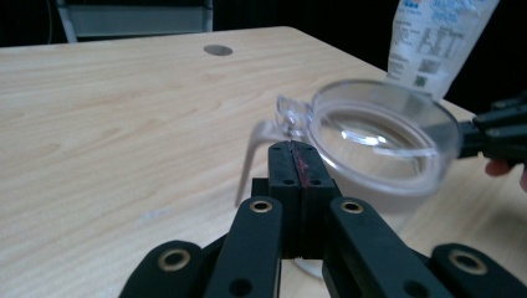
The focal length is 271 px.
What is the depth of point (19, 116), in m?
0.256
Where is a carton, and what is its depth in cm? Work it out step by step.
Pixel: (436, 37)
Opposite edges: (395, 14), (469, 51)
Size in pixels = √((469 - 395)² + (51 - 14)²) = 83 px
Physical size ≈ 9.1 cm
Distance = focal length · physical size / size in pixels = 271 · 9.1 / 83 = 29.7 cm
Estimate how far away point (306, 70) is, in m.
0.448
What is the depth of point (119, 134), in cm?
25.8
